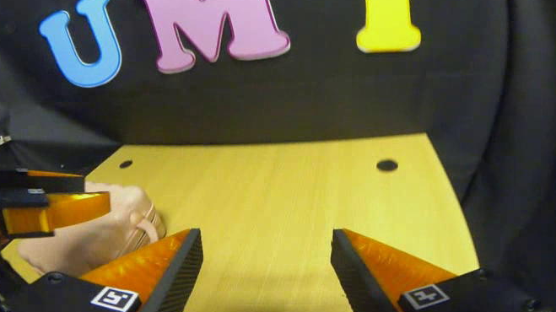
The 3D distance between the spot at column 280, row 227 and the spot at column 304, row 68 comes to 412 millimeters.
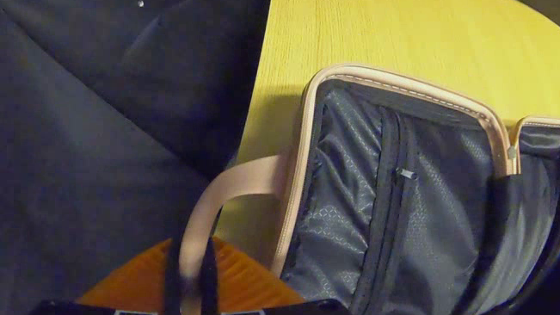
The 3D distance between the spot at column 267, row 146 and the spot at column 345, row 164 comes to 54 millimeters.
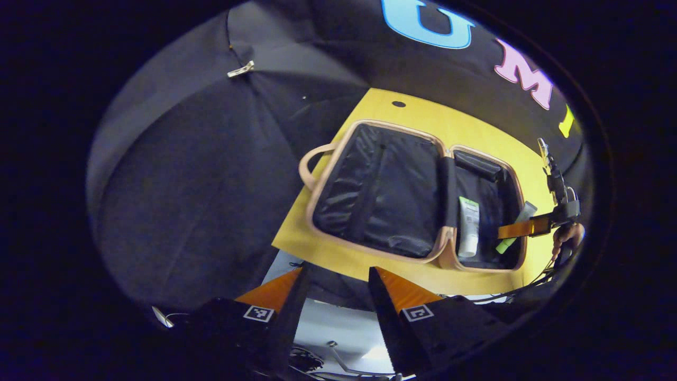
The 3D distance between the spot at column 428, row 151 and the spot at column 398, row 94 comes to 448 millimeters.
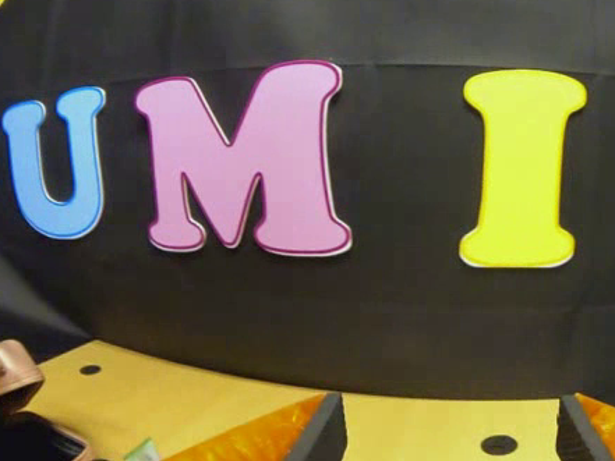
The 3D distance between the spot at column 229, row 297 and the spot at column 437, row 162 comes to 420 millimeters.
